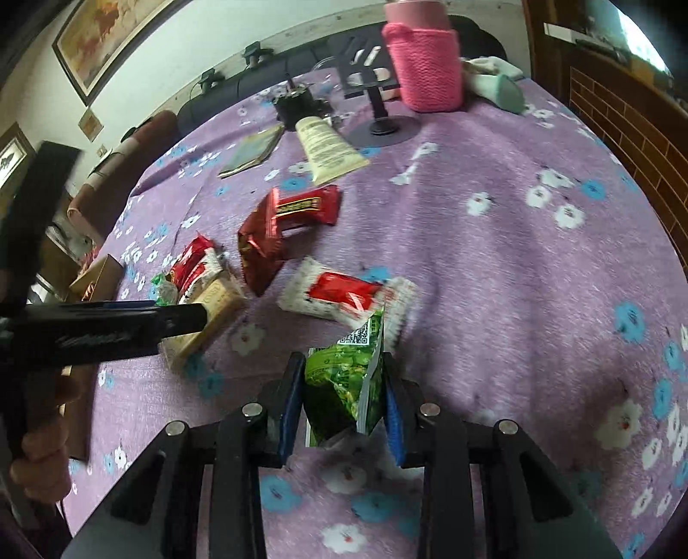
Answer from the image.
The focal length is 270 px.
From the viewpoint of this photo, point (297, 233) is 19.9 centimetres away.
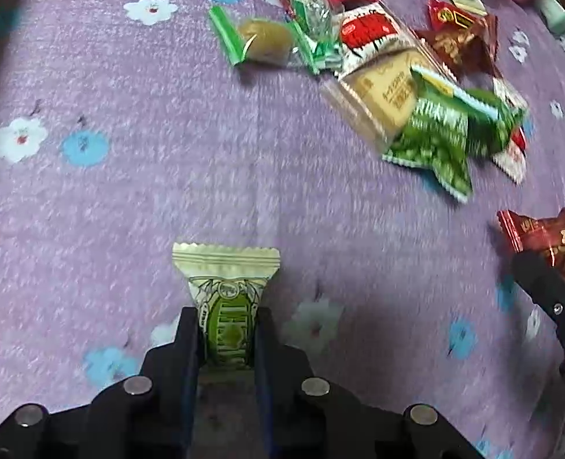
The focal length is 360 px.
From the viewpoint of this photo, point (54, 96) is 12.5 centimetres away.
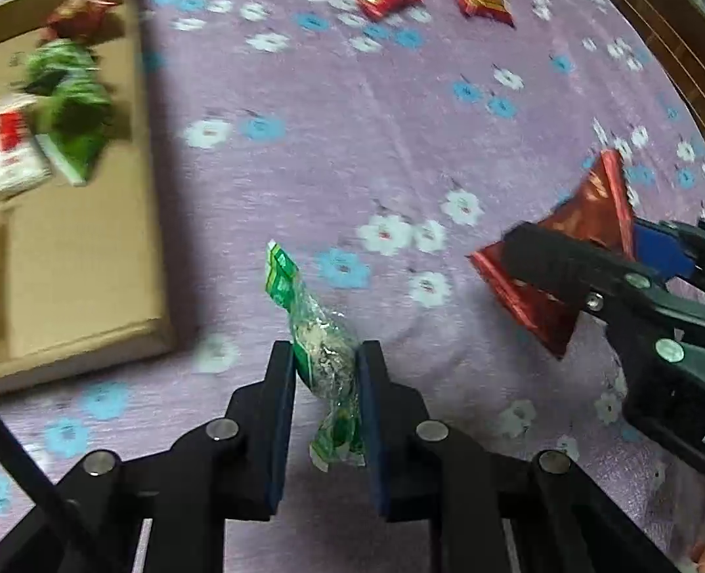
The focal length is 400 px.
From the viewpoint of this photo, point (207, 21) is 23.4 centimetres away.
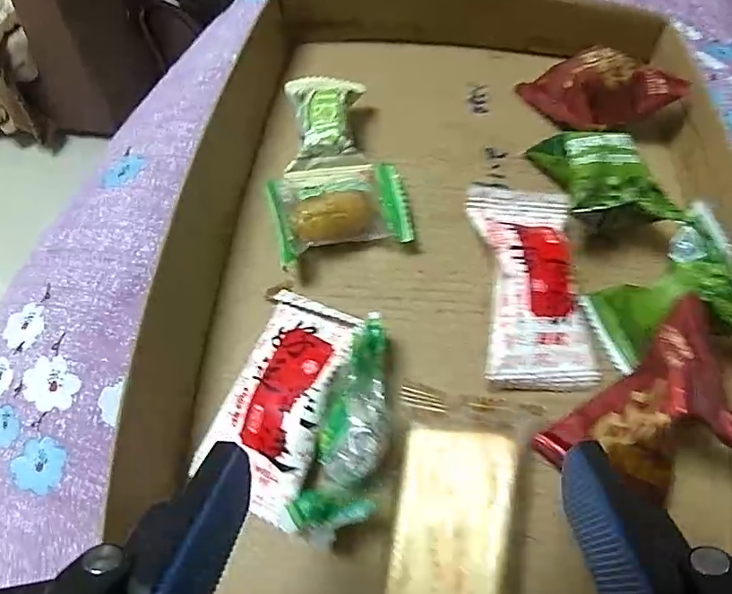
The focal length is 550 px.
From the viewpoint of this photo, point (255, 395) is 17.0 centimetres away.
